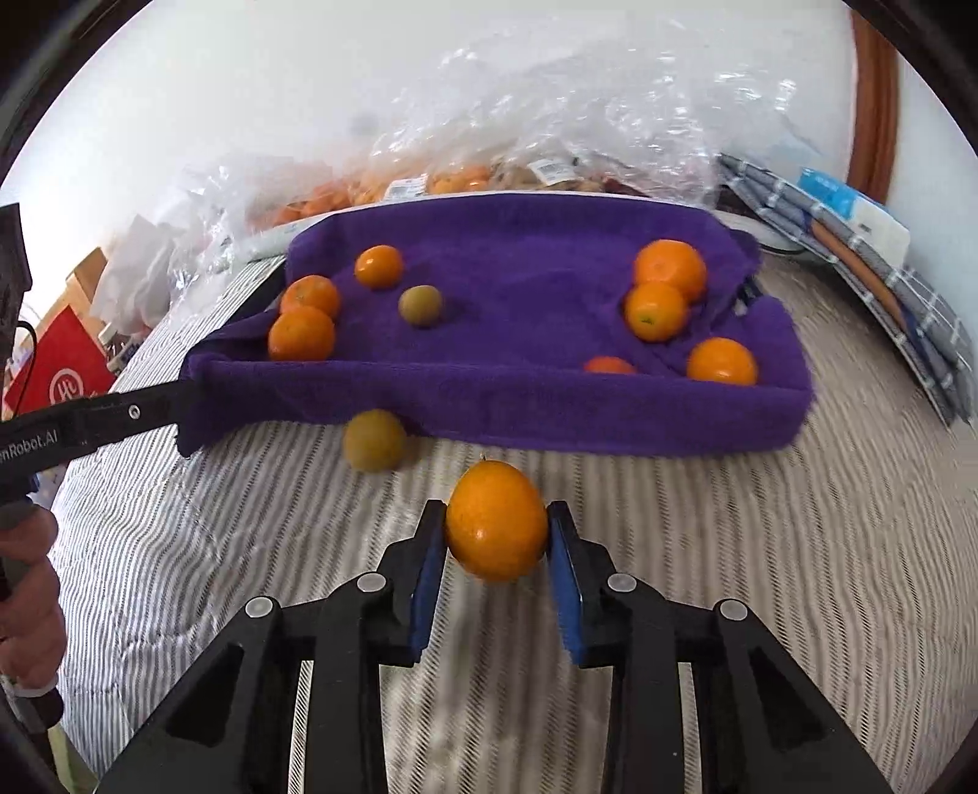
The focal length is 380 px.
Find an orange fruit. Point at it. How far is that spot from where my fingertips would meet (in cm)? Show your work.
Where the fingertips would meet: at (499, 519), depth ≈ 12.9 cm
Orange fruit: at (497, 513), depth ≈ 10.3 cm
Forward = object depth − fingertip depth = 10.3 − 12.9 = -2.6 cm
Right of the fingertips ≈ -0.1 cm
Down from the fingertips ≈ -0.9 cm
Straight-line distance = √(forward² + right² + down²) = √((-2.6)² + (-0.1)² + (-0.9)²) = 2.8 cm
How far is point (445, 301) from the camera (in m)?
0.220
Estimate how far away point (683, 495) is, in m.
0.135
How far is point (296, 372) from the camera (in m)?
0.155
